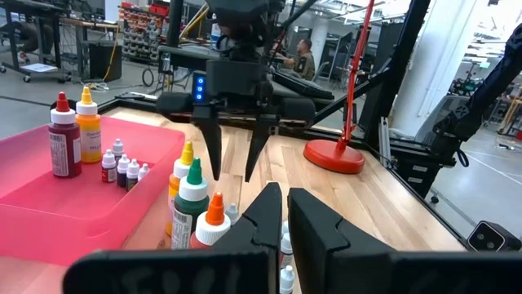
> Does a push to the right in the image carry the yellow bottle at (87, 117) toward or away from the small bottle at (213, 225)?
toward
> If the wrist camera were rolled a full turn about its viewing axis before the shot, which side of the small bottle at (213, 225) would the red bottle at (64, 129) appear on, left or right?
left
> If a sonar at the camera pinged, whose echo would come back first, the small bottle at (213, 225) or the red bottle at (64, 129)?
the small bottle
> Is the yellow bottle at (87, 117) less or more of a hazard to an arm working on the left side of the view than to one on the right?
more
